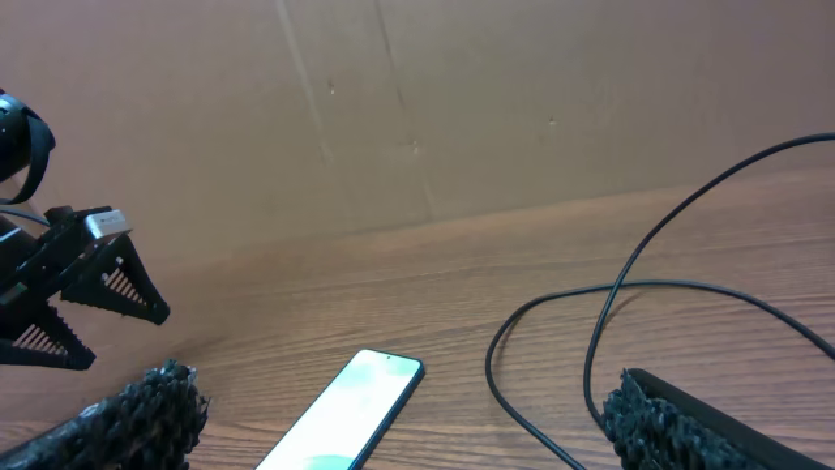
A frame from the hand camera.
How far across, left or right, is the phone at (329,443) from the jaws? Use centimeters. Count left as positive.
6.4
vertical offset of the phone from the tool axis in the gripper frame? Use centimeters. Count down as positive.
20.3
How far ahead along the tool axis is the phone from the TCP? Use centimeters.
14.9
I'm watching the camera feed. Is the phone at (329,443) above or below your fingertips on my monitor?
below
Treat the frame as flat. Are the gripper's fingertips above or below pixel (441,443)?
above
